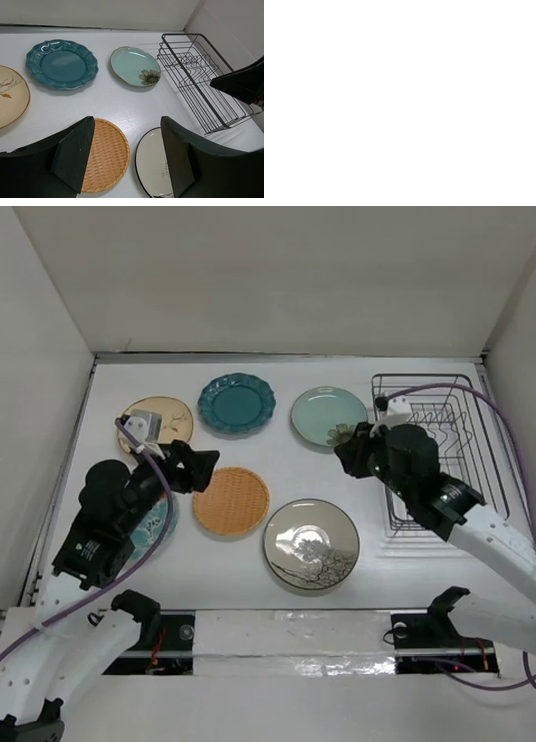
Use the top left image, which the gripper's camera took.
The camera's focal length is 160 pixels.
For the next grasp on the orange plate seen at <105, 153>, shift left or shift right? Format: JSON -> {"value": "left"}
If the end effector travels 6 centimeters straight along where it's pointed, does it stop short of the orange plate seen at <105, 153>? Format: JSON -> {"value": true}
